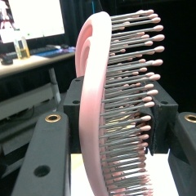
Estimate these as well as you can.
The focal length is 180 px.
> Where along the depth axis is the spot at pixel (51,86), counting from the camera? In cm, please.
175.0
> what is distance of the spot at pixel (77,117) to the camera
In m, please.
0.085
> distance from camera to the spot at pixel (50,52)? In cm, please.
140.1
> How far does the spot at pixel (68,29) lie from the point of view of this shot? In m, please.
2.155
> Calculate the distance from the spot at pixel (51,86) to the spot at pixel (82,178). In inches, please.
56.9
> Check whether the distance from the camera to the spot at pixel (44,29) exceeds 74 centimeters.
yes
